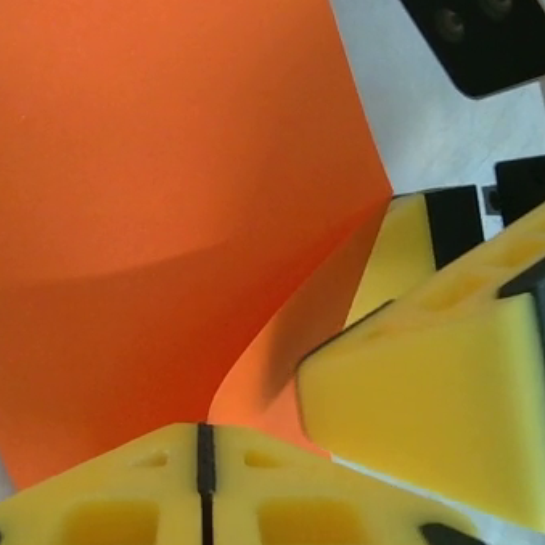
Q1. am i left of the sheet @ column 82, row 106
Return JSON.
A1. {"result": false}

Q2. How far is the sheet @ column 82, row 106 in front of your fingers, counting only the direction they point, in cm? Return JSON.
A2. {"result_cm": 5.7}

